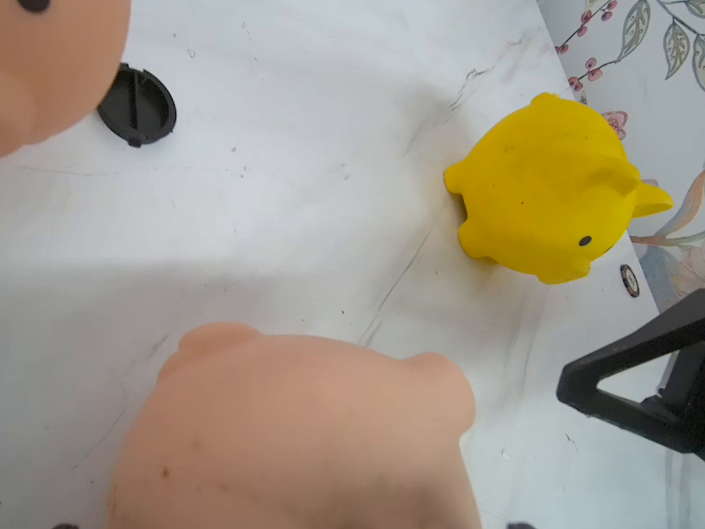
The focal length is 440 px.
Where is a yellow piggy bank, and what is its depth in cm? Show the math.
Location: (548, 182)
Edges: (492, 130), (595, 259)
Size in the image = √((595 - 492)² + (259 - 130)²) = 165 px
Physical size ≈ 10.6 cm
Depth = focal length · physical size / size in the image = 440 · 10.6 / 165 = 28.3 cm
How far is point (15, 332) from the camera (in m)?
0.146
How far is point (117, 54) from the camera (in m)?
0.130
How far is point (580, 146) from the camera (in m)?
0.266
